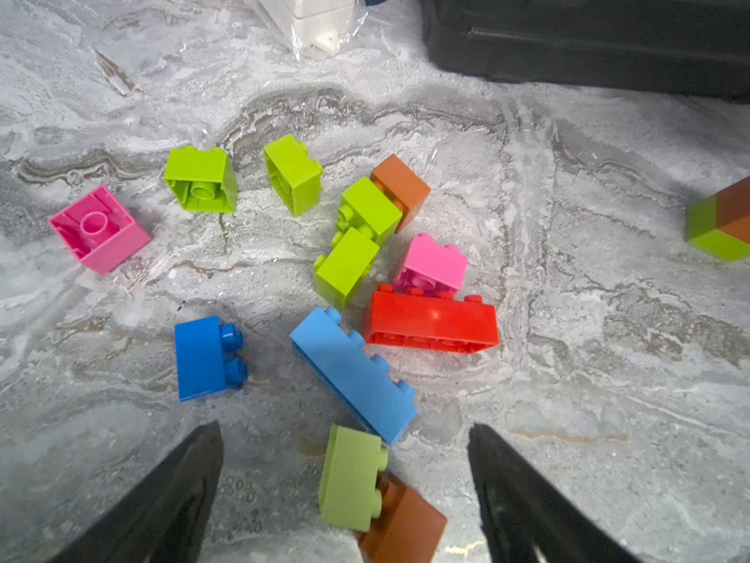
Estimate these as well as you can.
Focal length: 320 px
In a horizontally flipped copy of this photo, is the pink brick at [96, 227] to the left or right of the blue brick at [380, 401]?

Right.

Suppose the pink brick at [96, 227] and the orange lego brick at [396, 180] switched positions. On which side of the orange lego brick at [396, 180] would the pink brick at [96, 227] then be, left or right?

Right.

